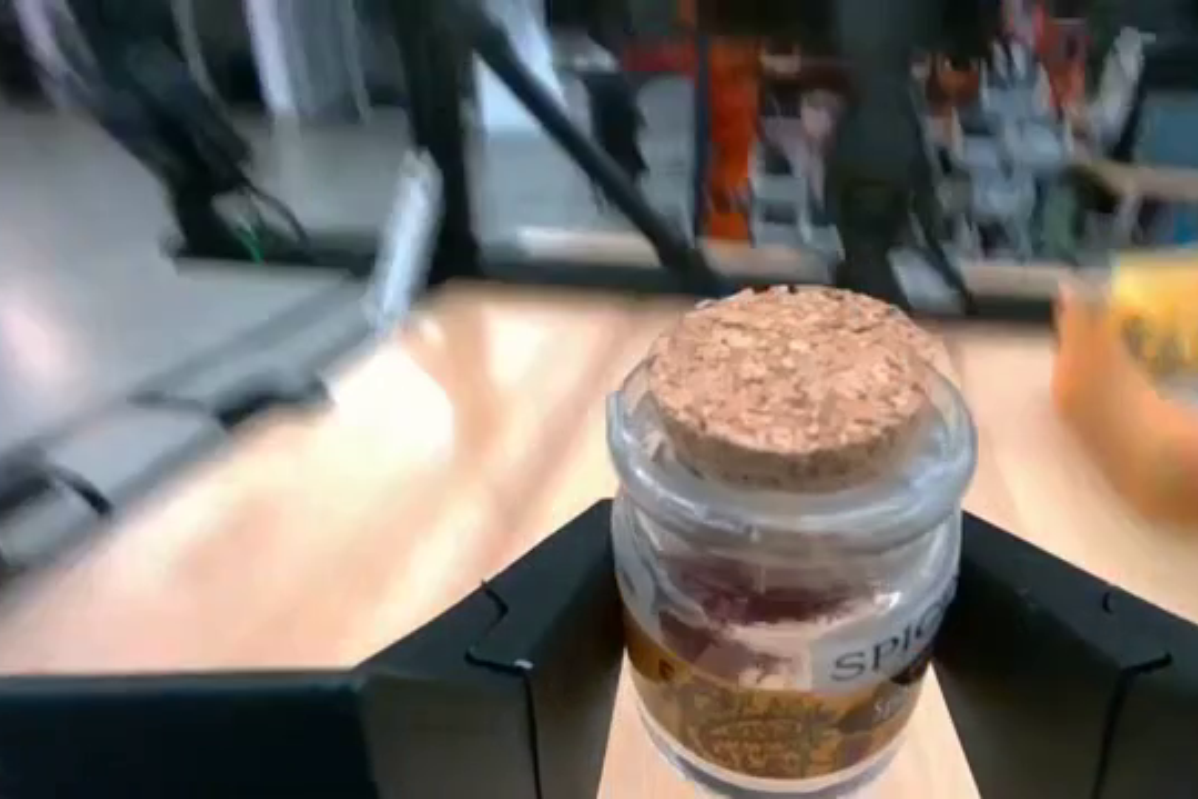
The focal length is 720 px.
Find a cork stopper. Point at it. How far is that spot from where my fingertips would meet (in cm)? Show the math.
Where the fingertips would meet: pixel (768, 525), depth ≈ 10.9 cm
Cork stopper: pixel (790, 367), depth ≈ 7.7 cm
Forward = object depth - fingertip depth = 7.7 - 10.9 = -3.2 cm
Right of the fingertips ≈ -0.1 cm
Down from the fingertips ≈ -2.2 cm
Total distance = √(forward² + right² + down²) = √((-3.2)² + (-0.1)² + (-2.2)²) = 3.9 cm
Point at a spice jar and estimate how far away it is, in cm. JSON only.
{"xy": [790, 431], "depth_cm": 6.8}
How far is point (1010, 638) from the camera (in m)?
0.076
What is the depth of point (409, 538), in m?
0.335
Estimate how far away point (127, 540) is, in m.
0.325
